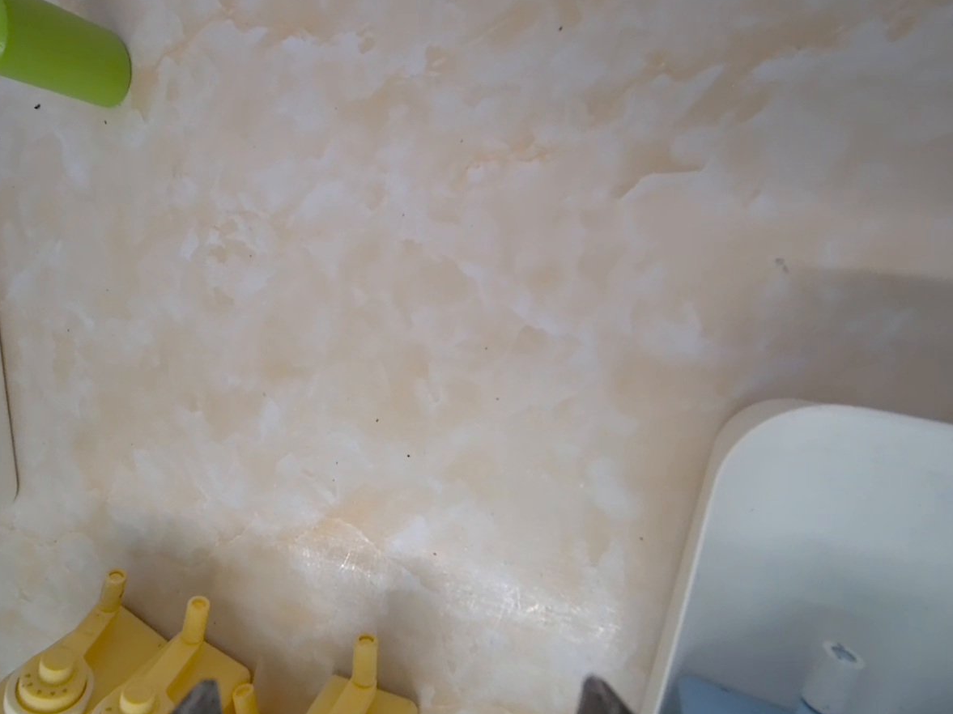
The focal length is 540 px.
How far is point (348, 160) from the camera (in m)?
0.217
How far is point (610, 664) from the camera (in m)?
0.222
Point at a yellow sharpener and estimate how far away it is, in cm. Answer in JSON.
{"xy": [40, 701], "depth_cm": 23.7}
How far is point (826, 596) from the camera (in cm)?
18.9
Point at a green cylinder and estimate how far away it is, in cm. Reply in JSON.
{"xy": [19, 36], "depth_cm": 19.4}
